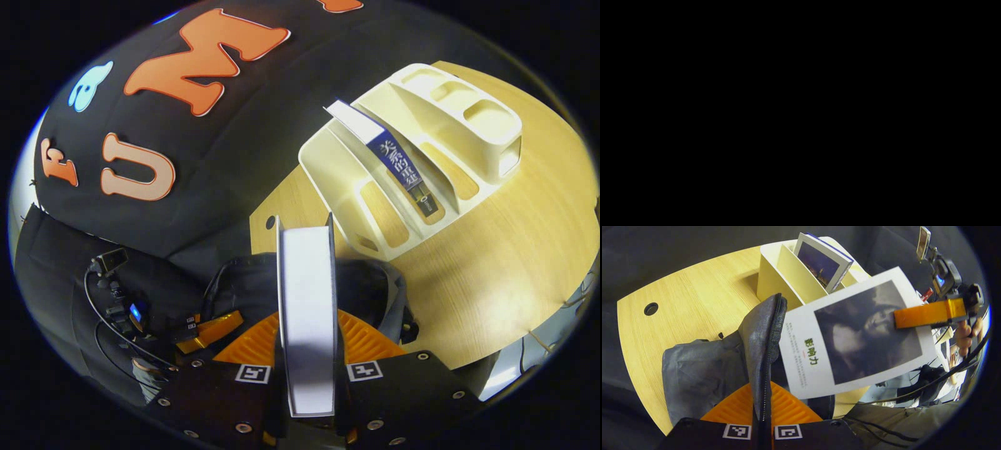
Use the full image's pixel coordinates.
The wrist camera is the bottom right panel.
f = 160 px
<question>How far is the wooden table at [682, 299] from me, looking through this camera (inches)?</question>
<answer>13.6 in</answer>
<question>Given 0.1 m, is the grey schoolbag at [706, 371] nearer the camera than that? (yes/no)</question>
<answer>no</answer>
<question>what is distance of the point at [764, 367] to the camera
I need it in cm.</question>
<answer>11.5 cm</answer>
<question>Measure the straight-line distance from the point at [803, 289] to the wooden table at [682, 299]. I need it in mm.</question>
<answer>367 mm</answer>
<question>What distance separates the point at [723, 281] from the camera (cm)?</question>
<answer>42.7 cm</answer>
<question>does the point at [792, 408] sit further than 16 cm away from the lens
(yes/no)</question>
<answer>no</answer>
